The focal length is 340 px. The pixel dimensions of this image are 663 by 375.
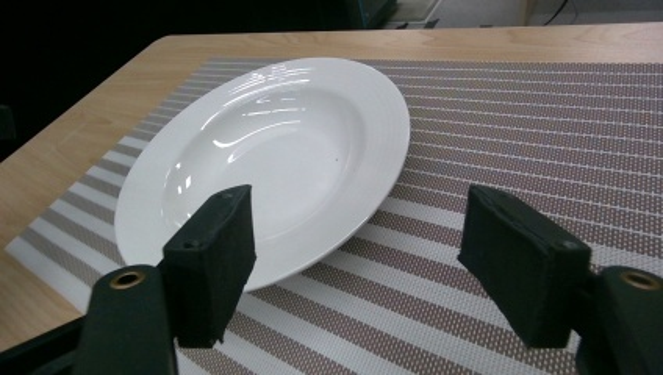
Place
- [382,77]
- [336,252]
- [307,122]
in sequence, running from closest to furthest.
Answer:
[336,252] → [382,77] → [307,122]

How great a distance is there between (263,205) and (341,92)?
0.327 feet

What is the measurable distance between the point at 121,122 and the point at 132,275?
399 mm

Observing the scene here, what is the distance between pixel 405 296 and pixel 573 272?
11.8 centimetres

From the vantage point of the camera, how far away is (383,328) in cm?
17.0

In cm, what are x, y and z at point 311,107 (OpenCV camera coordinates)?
(-1.4, -6.4, 26.8)

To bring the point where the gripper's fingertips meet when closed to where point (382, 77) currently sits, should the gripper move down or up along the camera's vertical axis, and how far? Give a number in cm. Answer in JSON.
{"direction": "up", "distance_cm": 8.6}

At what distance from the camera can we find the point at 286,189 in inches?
9.50

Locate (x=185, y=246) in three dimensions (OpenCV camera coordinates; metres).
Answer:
(-0.030, 0.012, 0.069)

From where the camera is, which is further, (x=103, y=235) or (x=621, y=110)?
(x=103, y=235)

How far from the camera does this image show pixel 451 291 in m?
0.172

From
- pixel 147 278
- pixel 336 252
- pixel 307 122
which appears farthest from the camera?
pixel 307 122

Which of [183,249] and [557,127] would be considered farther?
[557,127]

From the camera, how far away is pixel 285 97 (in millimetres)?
278

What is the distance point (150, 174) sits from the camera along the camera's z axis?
9.99 inches

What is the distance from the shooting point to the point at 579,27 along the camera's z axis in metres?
0.264

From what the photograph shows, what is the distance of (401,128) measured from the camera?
19.9 cm

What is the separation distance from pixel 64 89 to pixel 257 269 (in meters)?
1.206

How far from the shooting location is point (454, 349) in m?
0.155

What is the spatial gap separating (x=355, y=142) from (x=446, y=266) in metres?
0.096

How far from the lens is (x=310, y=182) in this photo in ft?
0.778

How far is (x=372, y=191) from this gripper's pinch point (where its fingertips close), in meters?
0.068

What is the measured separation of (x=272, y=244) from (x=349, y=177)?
60 millimetres

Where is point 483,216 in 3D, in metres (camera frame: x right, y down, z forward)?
(0.040, 0.007, 0.087)

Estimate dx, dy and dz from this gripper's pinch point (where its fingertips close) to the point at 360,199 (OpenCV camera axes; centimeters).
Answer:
(0.7, -0.3, 6.7)

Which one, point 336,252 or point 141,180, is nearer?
point 336,252

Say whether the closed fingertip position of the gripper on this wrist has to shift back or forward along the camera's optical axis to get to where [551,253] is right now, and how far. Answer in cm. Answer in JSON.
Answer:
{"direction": "back", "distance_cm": 4.7}
